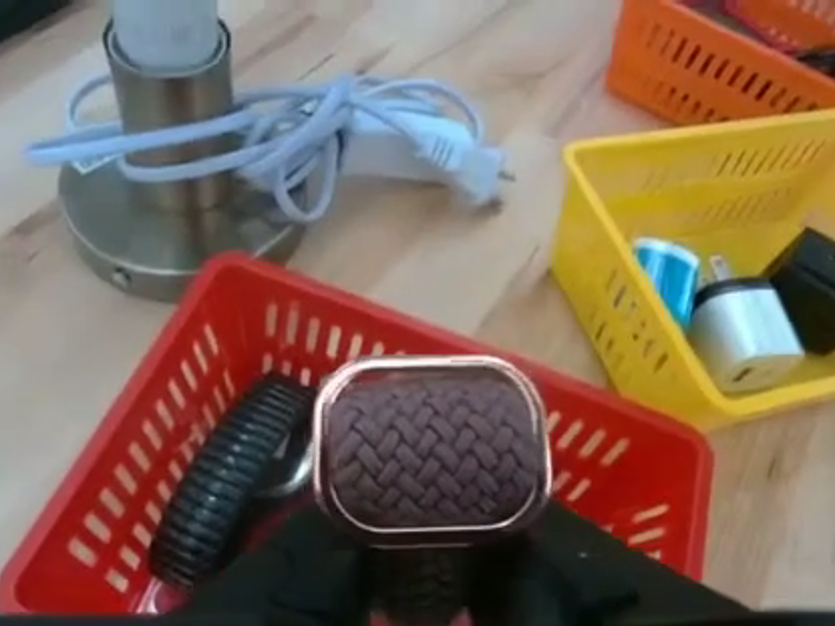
Would it be wrong to say the part of the red tray seen at (113, 528) is in the left half of the picture? Answer: No.
Suppose the black plug seen at (833, 282) was the goal and the gripper had been traveling to the left as the camera sees it. Has it stopped short or overshot? Answer: Overshot.
If this image were projected onto a see-through screen, is the black plug seen at (833, 282) on the right or left for viewers behind the screen? Answer: Left.
